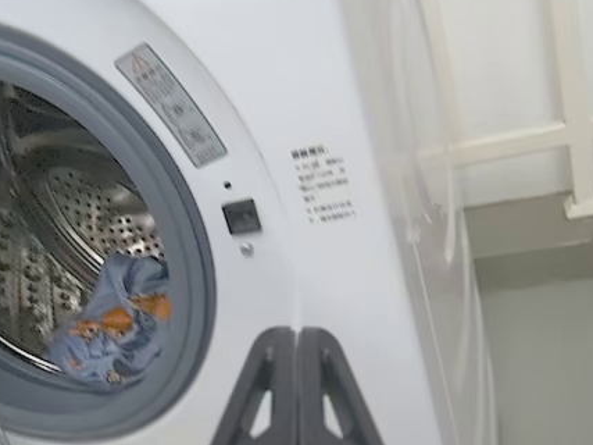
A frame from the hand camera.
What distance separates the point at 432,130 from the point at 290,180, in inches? 9
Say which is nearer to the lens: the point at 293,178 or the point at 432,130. point at 293,178
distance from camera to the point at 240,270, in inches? 17
